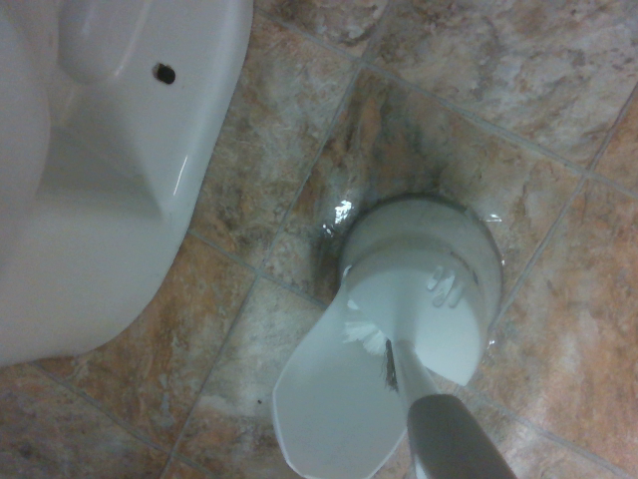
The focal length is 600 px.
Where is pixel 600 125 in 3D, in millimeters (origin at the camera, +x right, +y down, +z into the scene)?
(215, -87, 463)

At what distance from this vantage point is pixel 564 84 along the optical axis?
0.461 metres

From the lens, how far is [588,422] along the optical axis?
512 mm

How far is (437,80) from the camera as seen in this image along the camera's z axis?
47.7cm

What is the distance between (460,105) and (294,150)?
0.138 m

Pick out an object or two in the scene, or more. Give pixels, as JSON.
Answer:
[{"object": "handle", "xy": [454, 439]}]

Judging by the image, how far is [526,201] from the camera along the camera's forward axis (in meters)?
0.484

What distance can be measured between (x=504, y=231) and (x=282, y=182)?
0.617 ft

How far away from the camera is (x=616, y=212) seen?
1.555 feet

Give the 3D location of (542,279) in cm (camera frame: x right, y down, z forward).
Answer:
(18.4, 3.2, 49.5)

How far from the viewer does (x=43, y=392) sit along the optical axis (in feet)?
1.976

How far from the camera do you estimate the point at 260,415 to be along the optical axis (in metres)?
0.565

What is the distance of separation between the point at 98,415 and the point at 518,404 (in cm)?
39.5

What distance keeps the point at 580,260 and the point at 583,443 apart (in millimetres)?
159

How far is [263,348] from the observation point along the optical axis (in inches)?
21.70
